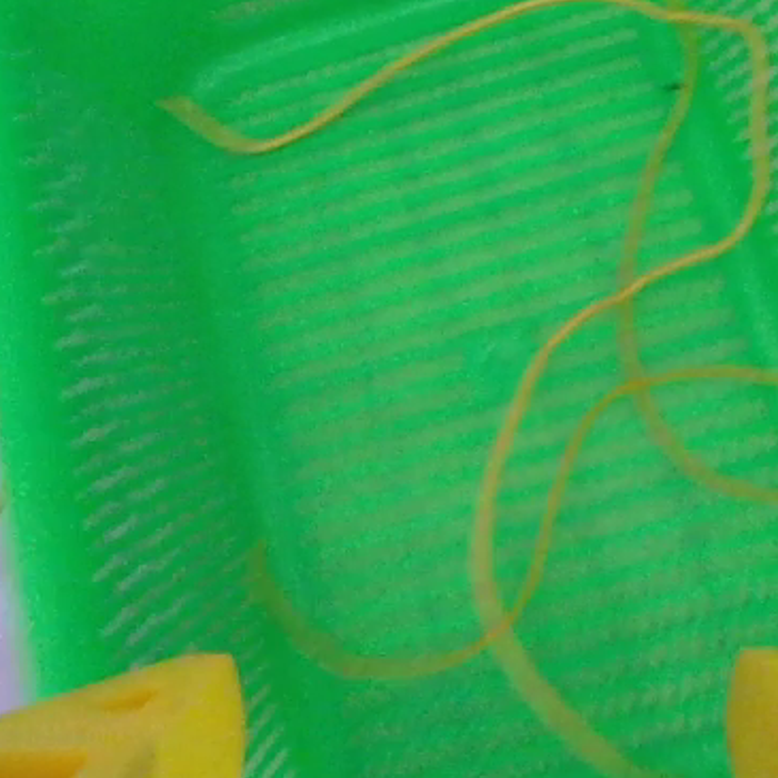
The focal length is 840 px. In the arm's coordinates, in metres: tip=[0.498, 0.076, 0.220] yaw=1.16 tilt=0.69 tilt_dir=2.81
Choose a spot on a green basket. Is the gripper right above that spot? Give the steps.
Green basket: pixel (52, 295)
Spot straight below the gripper: (522, 615)
Gap right in the picture ≈ -0.129 m
Gap up in the picture ≈ 0.091 m
Picture right, in the arm's axes = (cos(yaw), sin(yaw)) = (cos(1.16), sin(1.16)) = (0.399, 0.917)
Picture up, in the arm's axes = (-sin(yaw), cos(yaw)) = (-0.917, 0.399)
Move = gap right × picture right + gap up × picture up = -0.129 × (0.399, 0.917) + 0.091 × (-0.917, 0.399) = (-0.135, -0.082) m
Goal = tip + move = (0.498, 0.076) + (-0.135, -0.082) = (0.363, -0.006) m
Distance to move = √((-0.135)² + (-0.082)²) = 0.158 m
Lined up (within 0.02 m)? 0.158 ≥ 0.02, so no
